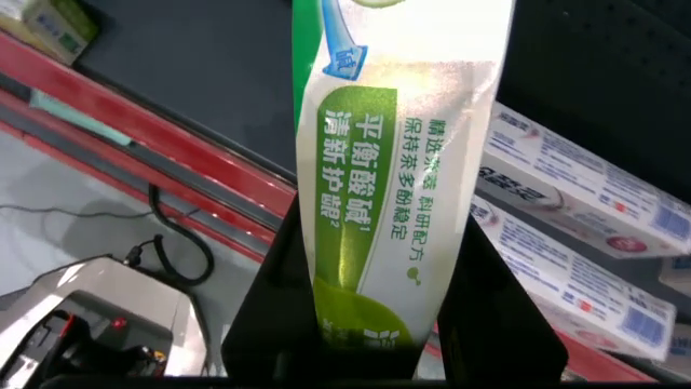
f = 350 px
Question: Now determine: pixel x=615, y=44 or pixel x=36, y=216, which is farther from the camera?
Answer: Pixel x=36, y=216.

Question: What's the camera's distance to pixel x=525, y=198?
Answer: 29.1 cm.

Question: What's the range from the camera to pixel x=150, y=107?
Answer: 27.5 cm.

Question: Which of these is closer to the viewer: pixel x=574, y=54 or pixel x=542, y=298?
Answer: Pixel x=542, y=298.

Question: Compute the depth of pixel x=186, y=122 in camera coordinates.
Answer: 27.5 cm.

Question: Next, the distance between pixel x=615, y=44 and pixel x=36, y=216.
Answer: 142.9 cm.

